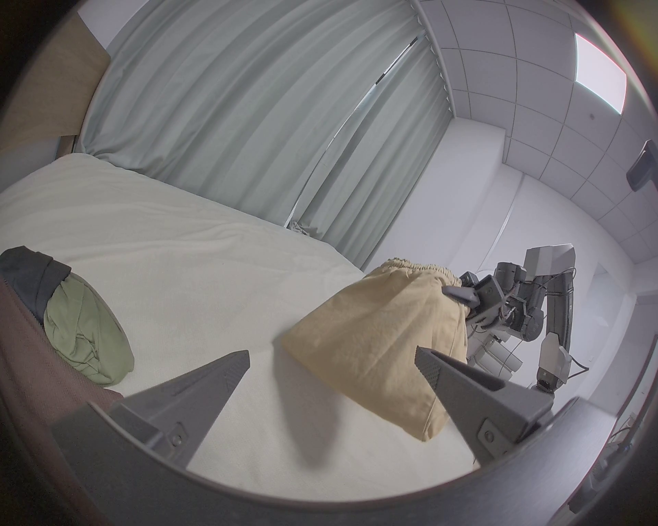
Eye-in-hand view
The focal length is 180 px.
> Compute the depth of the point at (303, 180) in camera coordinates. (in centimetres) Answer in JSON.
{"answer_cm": 121}
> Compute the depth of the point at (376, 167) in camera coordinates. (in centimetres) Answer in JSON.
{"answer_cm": 153}
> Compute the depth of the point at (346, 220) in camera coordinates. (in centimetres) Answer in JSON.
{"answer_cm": 173}
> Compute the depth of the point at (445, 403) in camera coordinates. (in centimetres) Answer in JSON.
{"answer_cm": 6}
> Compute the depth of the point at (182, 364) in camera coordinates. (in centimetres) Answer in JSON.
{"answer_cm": 16}
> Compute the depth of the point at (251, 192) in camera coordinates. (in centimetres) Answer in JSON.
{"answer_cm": 104}
